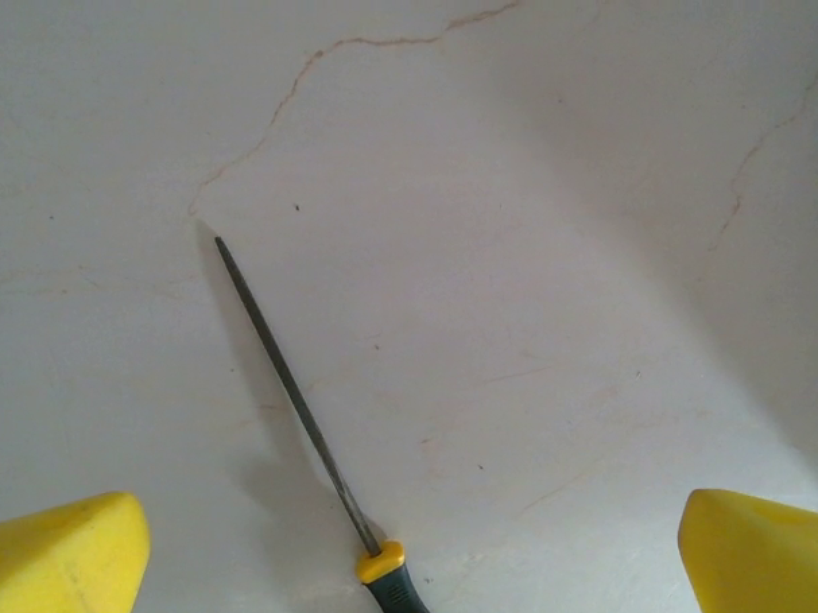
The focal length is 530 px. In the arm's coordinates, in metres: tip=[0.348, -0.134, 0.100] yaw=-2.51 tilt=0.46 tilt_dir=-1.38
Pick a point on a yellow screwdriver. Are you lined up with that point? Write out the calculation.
Yellow screwdriver: pixel (302, 404)
Spot straight below the gripper: (360, 420)
Error right in the image ≈ -0.019 m
Error up in the image ≈ 0.006 m
Image right, in the arm's axes = (cos(yaw), sin(yaw)) = (cos(-2.51), sin(-2.51)) = (-0.807, -0.590)
Image up, in the arm's axes = (-sin(yaw), cos(yaw)) = (0.590, -0.807)
Move = error right × image right + error up × image up = -0.019 × (-0.807, -0.590) + 0.006 × (0.590, -0.807) = (0.019, 0.006) m
Goal = tip + move = (0.348, -0.134) + (0.019, 0.006) = (0.367, -0.128) m
Length of the move = √(0.019² + 0.006²) = 0.01992 m
Lined up (within 0.02 m)? 0.01992 < 0.02, so yes
